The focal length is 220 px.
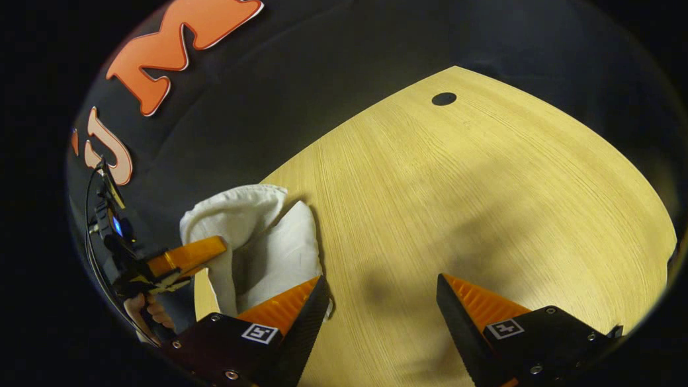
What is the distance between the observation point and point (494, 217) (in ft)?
0.628

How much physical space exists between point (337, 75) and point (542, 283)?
1.724 feet

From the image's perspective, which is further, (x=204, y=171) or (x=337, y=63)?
(x=204, y=171)

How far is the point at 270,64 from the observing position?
0.334 metres

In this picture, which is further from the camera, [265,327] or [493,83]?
[493,83]

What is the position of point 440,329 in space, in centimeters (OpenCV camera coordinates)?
(9.3, 16.4, 16.0)

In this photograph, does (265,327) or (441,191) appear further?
(441,191)

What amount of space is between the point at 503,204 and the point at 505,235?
0.140 feet

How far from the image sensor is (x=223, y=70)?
1.010 ft

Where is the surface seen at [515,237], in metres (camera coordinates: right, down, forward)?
(0.178, 0.055, 0.165)

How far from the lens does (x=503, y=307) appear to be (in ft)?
0.243

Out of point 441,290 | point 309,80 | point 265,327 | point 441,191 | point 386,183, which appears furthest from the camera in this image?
point 309,80

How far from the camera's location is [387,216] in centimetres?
28.5

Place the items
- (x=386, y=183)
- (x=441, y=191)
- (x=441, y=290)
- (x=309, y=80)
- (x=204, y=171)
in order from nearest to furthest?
(x=441, y=290) → (x=441, y=191) → (x=386, y=183) → (x=309, y=80) → (x=204, y=171)

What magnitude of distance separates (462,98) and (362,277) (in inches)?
15.68

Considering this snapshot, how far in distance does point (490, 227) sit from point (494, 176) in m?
0.078

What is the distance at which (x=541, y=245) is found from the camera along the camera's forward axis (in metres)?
0.140

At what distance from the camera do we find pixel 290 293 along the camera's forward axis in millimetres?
123

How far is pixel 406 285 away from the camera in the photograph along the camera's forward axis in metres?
0.214

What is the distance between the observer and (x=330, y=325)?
23.6 centimetres

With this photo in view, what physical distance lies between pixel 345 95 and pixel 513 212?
16.97 inches

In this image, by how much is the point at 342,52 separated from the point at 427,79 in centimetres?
23.1

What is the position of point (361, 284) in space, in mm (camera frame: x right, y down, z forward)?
(19, 133, 248)
